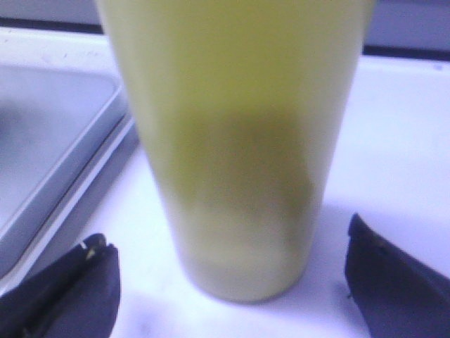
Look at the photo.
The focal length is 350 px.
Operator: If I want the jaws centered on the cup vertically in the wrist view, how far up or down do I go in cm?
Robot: up by 6.1
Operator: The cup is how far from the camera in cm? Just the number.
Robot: 6.8
